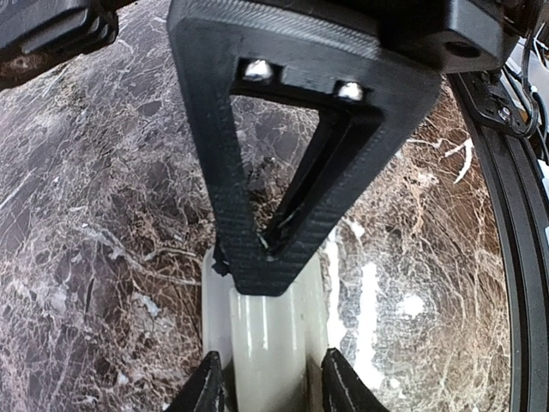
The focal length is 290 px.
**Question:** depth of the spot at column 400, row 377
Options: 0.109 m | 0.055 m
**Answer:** 0.109 m

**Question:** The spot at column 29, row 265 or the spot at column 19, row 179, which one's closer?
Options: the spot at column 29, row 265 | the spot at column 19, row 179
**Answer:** the spot at column 29, row 265

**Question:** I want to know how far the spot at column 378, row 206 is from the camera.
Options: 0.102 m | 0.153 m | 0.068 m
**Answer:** 0.153 m

